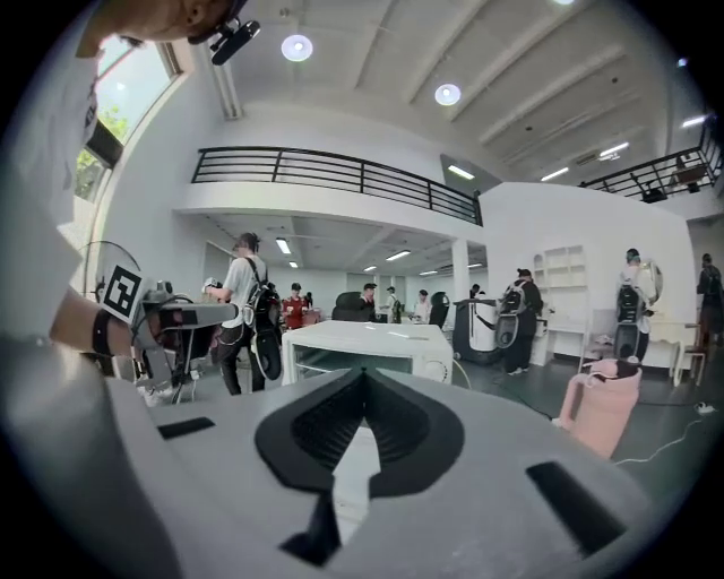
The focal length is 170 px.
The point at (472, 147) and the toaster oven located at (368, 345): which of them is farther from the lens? the point at (472, 147)
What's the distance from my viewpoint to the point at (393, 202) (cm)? roughly 287.7 centimetres
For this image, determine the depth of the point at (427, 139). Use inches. roughly 132.6 inches
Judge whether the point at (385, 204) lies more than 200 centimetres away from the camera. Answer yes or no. yes
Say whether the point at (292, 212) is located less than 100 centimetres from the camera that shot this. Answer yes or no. no
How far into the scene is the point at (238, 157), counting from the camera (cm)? roughly 220.8 centimetres
